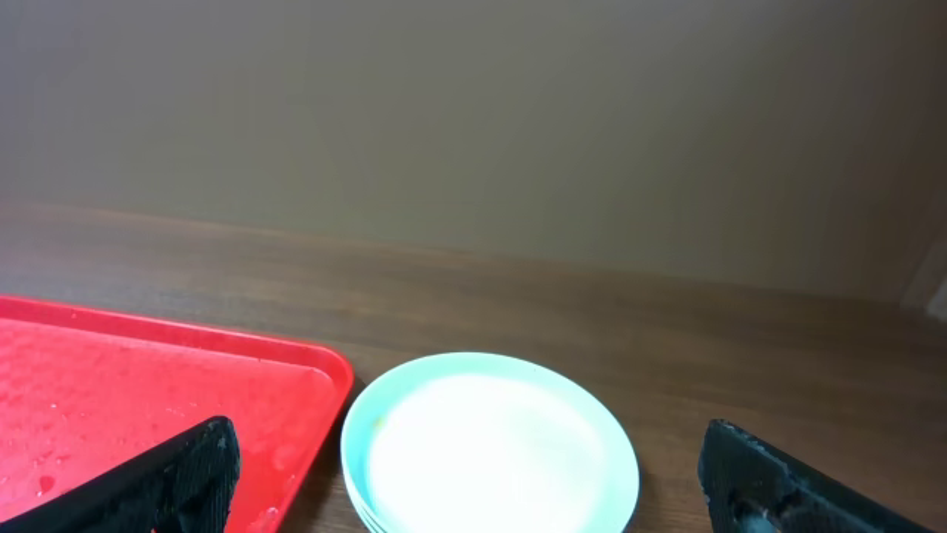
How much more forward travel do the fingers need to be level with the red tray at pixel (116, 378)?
About 21.4 centimeters.
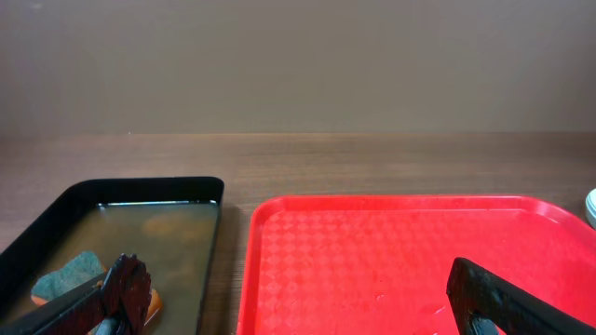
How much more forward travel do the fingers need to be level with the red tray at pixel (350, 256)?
About 17.9 centimeters.
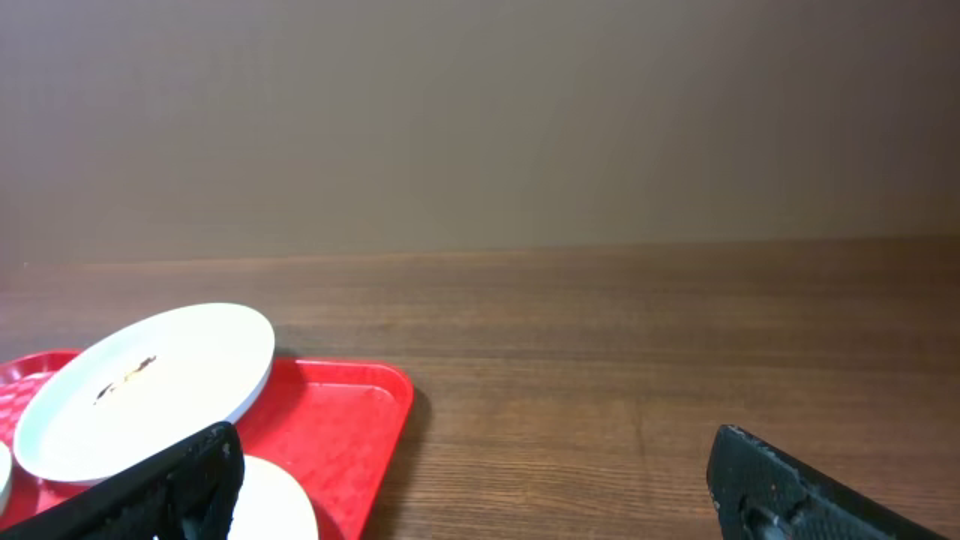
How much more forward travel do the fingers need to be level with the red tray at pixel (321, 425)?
About 20.4 centimeters.
